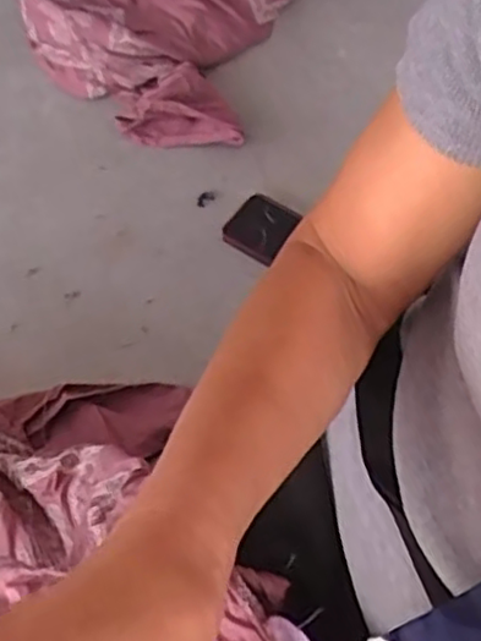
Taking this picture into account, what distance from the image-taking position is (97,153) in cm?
98.5

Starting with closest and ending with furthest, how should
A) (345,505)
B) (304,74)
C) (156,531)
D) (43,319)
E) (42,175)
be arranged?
(156,531)
(345,505)
(43,319)
(42,175)
(304,74)

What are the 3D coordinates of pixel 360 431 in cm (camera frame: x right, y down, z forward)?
(6.1, 5.5, 39.6)

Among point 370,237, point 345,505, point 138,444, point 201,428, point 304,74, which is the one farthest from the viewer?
point 304,74

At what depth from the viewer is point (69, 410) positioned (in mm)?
776

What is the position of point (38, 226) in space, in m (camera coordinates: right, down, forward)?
(-0.242, -0.112, 0.915)

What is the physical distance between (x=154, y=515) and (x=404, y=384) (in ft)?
0.58

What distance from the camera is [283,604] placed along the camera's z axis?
15.81 inches

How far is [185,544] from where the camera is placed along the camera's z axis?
0.24 metres

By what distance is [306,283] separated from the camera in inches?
13.96

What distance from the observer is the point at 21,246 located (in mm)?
902

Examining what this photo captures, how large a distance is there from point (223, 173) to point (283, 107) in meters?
0.16

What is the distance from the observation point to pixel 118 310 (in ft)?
2.80

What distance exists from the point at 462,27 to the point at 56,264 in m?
0.70

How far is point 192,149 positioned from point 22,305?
299 mm

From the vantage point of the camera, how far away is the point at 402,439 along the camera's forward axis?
1.204ft

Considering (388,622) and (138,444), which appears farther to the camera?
(138,444)

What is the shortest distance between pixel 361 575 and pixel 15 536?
33.8cm

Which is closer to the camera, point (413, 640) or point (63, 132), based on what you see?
point (413, 640)

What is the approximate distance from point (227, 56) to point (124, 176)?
0.23 m

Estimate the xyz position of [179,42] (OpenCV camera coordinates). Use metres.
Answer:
(-0.083, -0.376, 1.013)

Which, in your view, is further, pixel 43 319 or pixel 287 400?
pixel 43 319

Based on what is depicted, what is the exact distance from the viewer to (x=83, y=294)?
0.87m
